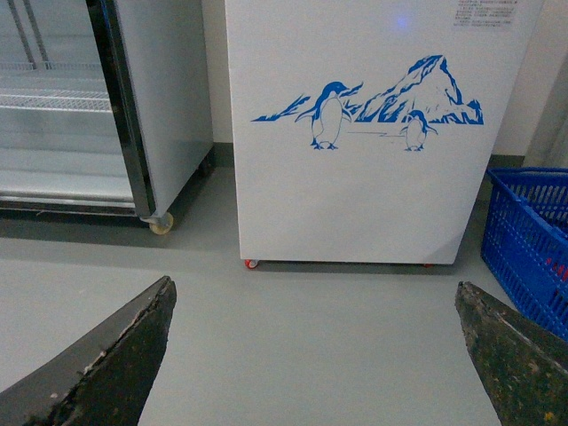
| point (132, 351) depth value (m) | 0.077 |
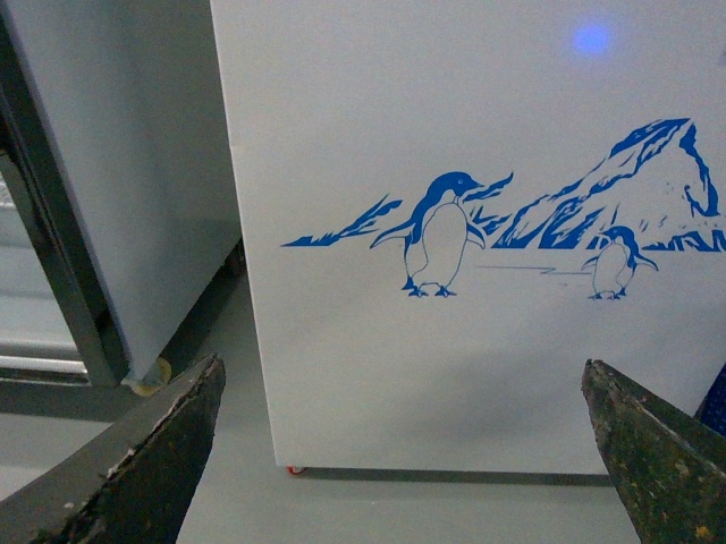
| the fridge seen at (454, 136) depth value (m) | 0.331 |
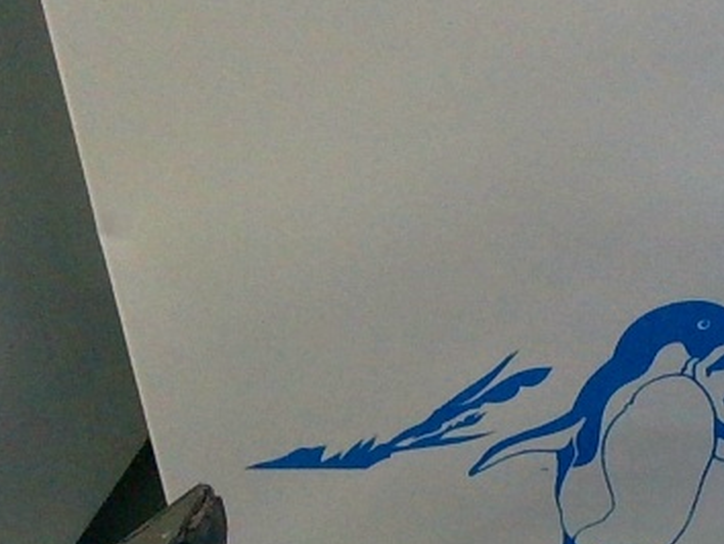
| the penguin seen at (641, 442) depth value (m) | 0.278 |
